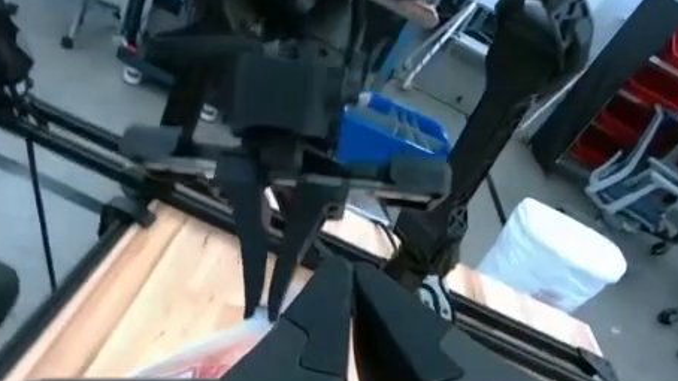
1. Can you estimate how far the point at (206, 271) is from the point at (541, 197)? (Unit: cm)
roughly 366.0 cm
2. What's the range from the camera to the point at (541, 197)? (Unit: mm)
The point at (541, 197) sits about 3817 mm away.
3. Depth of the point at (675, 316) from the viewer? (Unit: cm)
312.1 cm, roughly.
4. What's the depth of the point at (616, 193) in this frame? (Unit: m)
Close to 3.314 m.
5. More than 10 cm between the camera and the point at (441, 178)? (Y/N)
Y
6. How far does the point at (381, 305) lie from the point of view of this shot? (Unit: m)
Its depth is about 0.082 m.
